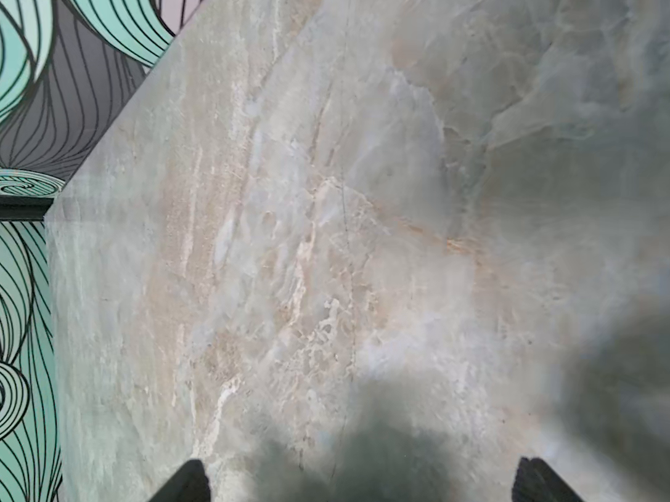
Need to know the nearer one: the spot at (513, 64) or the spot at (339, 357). the spot at (513, 64)
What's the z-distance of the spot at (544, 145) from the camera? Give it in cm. 10.4 cm
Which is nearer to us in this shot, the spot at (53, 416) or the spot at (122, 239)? the spot at (122, 239)
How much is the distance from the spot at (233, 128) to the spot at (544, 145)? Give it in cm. 16.2 cm
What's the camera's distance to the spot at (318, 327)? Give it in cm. 17.4 cm
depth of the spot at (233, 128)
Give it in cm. 22.1 cm
